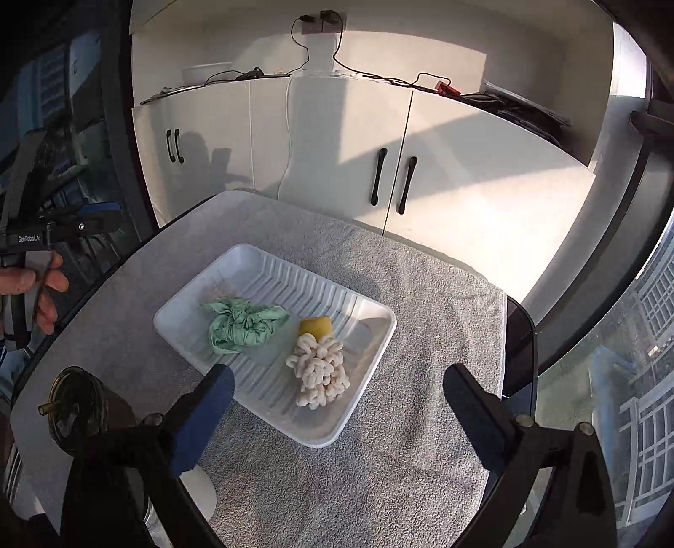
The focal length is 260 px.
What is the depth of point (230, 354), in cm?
29.4
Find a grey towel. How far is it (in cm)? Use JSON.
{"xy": [401, 478], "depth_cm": 21.4}
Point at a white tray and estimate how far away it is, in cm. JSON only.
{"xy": [268, 387], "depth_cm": 27.4}
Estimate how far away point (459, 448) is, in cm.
23.7
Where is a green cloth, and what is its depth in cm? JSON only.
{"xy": [242, 324], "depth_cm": 29.0}
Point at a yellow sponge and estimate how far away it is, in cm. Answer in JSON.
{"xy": [319, 326], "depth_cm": 29.3}
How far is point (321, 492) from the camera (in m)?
0.20
